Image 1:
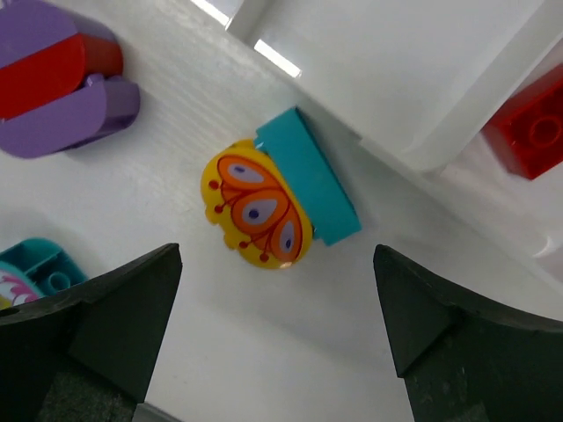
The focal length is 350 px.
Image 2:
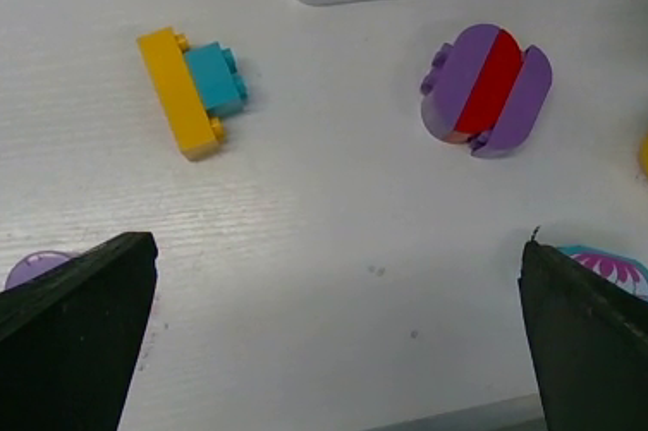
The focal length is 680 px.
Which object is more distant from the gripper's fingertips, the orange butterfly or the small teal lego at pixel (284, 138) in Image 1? small teal lego
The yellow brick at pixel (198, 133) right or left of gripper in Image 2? left
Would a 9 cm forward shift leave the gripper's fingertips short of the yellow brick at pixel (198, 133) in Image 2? yep
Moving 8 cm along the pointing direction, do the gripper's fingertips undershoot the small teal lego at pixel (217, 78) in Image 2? yep
